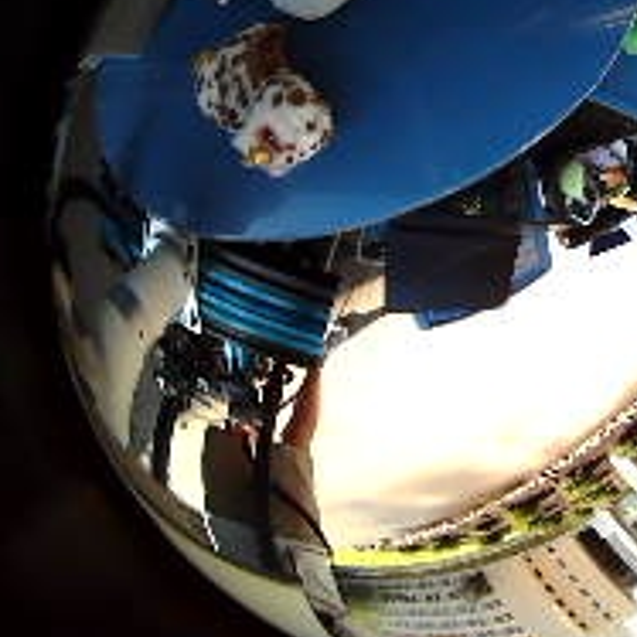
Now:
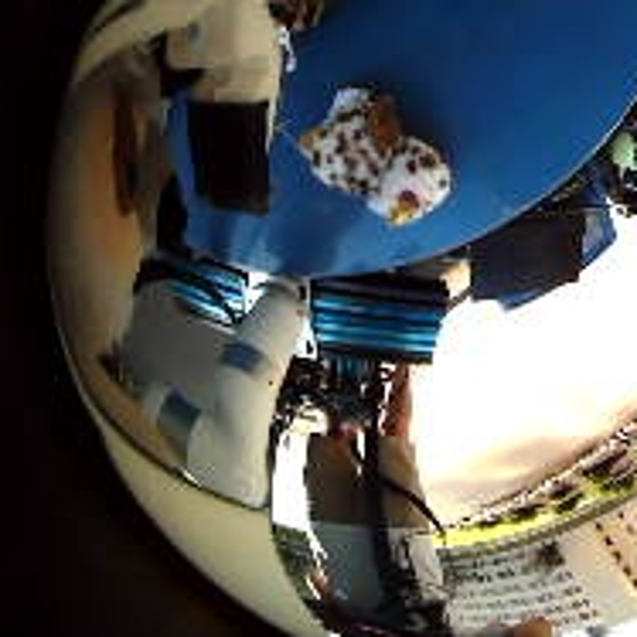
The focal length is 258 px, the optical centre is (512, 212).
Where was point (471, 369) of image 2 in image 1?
[390, 389]
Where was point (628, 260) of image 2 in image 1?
[565, 291]
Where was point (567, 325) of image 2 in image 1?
[497, 355]
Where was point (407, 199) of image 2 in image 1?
[266, 138]
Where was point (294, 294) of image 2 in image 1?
[182, 251]
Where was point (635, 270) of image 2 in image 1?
[574, 307]
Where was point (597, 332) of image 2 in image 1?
[529, 366]
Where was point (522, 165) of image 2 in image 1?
[429, 144]
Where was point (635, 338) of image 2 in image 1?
[568, 377]
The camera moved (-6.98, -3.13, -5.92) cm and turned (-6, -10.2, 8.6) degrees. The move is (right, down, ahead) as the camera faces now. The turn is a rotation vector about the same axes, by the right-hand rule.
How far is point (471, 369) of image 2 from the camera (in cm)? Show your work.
Match in image 1: (390, 389)
Lens distortion: too large to triangulate
Depth ≈ 157.7 cm
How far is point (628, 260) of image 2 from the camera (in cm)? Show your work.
Match in image 1: (565, 291)
Lens distortion: too large to triangulate
Depth ≈ 170.4 cm
